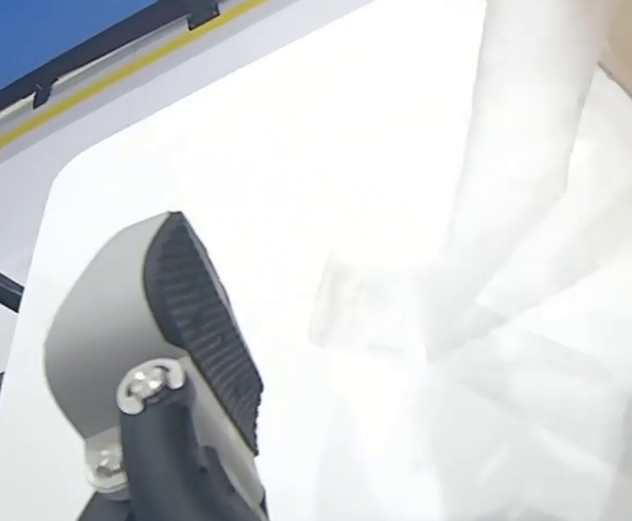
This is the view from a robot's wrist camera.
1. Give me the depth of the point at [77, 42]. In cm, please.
~221.9 centimeters
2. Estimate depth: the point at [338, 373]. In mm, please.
~230 millimeters
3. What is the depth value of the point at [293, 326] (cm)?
~25.8 centimeters
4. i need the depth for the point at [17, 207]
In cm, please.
~191.0 centimeters
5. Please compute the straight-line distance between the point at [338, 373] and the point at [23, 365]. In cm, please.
~20.2 centimeters
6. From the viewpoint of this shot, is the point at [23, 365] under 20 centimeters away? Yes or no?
no
